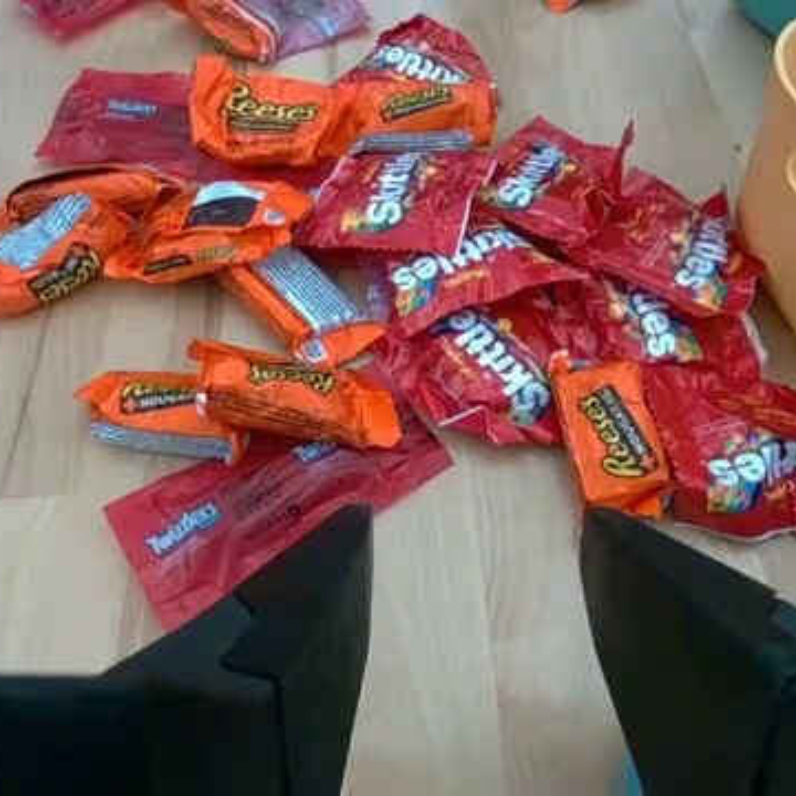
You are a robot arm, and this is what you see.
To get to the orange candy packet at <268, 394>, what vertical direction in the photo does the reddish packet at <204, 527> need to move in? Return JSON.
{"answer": "up"}

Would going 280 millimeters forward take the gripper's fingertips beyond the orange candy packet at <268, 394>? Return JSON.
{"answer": true}

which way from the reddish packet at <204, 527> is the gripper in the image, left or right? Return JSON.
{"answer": "right"}

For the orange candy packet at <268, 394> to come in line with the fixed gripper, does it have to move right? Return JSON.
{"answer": true}

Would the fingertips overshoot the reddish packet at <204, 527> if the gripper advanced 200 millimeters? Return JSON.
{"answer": true}

